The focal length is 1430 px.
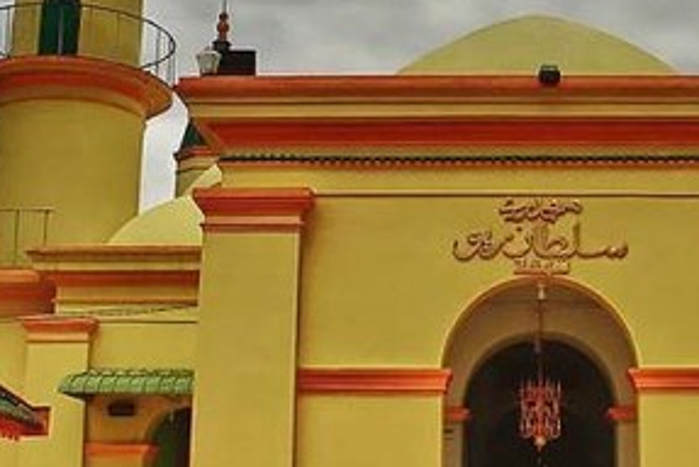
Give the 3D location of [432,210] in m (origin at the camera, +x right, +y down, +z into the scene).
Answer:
(0.70, -0.20, 12.07)

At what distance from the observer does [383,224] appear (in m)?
12.1

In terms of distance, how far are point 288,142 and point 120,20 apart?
24.6 ft

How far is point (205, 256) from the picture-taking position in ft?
39.8

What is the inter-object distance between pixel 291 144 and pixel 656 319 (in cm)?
344

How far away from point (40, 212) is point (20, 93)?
161 cm

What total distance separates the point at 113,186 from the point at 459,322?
316 inches

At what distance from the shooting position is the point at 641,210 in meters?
11.8

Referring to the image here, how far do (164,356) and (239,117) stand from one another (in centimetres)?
493

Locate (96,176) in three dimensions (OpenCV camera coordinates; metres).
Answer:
(-3.19, -0.73, 18.66)

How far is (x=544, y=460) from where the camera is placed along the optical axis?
16185 millimetres

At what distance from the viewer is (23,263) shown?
18.2 meters

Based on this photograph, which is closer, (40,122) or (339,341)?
(339,341)

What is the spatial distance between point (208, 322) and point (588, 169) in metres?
3.41

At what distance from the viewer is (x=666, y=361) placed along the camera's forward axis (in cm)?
1156

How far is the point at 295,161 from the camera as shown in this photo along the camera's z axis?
12.3 metres

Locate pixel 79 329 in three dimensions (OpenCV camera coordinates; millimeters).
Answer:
(-3028, 1084, 16681)

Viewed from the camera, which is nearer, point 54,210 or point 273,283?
point 273,283

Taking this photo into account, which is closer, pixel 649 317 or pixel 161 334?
pixel 649 317

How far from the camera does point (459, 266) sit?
1195 centimetres

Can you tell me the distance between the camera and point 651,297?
38.3 ft
